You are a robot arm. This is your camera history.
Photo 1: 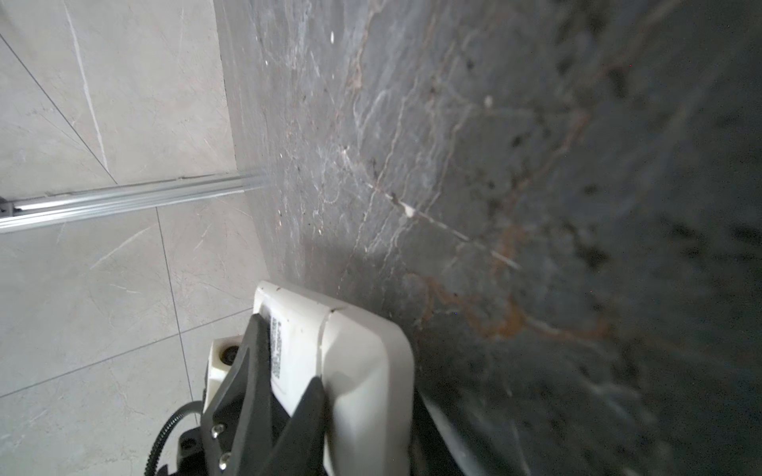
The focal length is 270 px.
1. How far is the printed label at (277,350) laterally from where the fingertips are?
left 0.042 m
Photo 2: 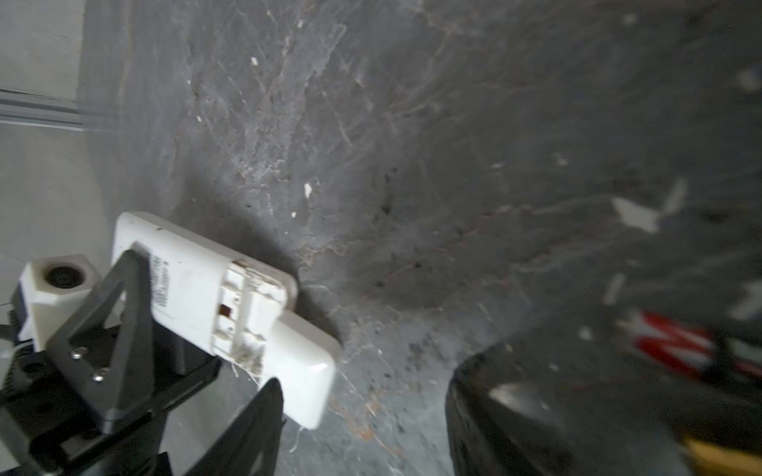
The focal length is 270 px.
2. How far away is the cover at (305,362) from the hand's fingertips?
around 0.040 m
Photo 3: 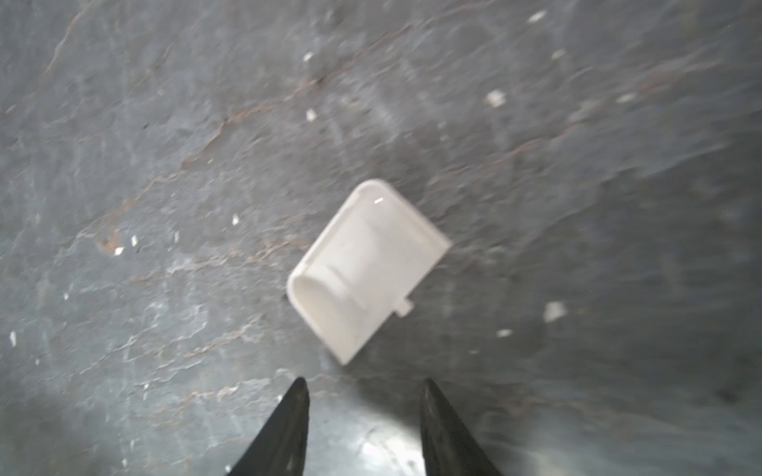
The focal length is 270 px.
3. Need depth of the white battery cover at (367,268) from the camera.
around 0.106 m
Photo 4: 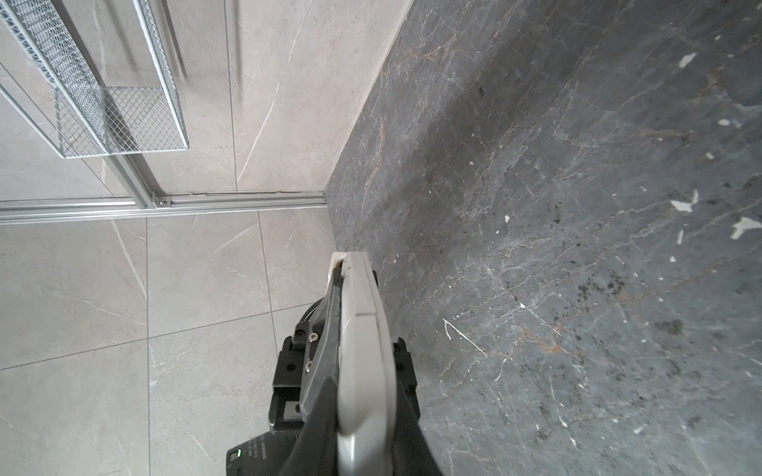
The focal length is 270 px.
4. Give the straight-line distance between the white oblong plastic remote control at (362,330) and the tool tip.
around 0.022 m
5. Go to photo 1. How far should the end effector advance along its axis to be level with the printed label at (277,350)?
around 0.033 m
